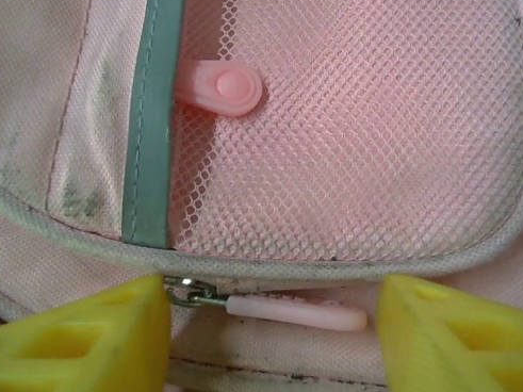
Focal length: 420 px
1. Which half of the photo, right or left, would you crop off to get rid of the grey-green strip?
left
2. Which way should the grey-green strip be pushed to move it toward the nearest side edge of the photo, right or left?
left
